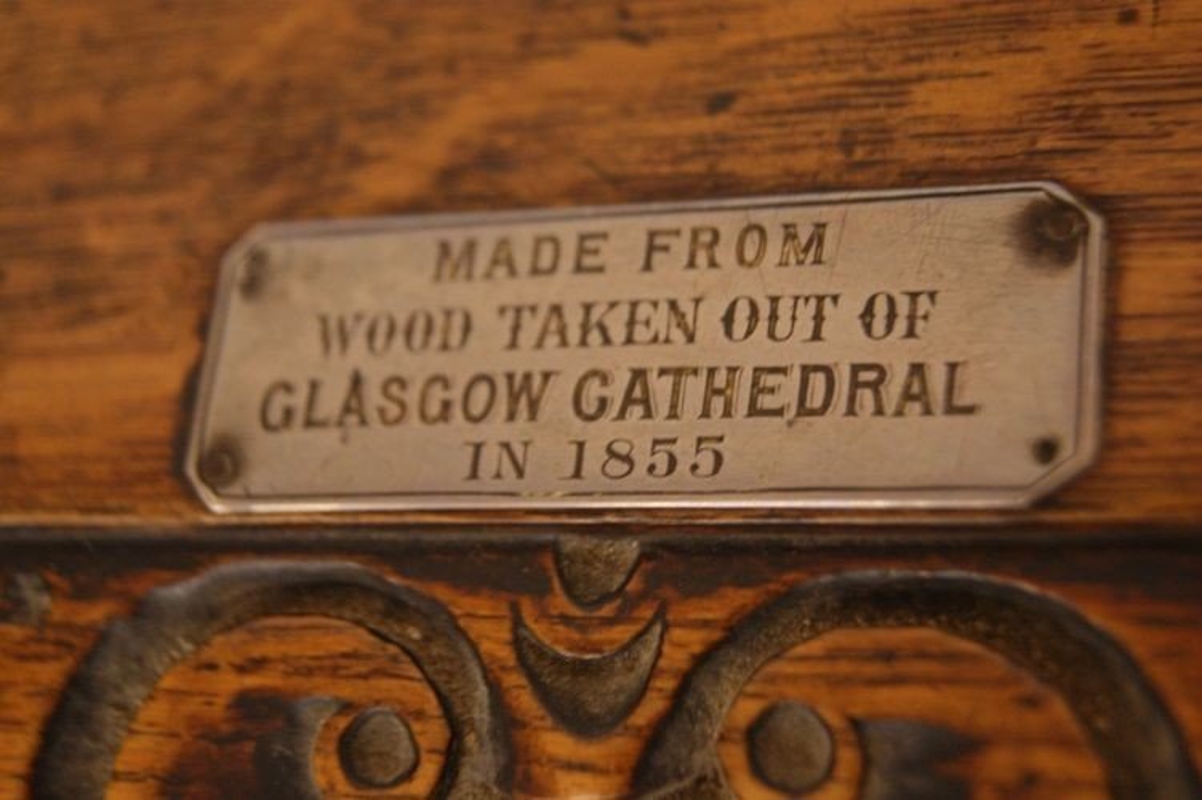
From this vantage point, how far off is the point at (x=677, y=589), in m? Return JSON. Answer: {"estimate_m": 0.192}
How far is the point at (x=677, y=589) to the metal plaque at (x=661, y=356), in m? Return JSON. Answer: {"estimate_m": 0.021}
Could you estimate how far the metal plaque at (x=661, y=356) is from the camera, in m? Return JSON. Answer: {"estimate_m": 0.199}
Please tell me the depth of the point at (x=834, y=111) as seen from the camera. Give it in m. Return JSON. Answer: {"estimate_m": 0.204}
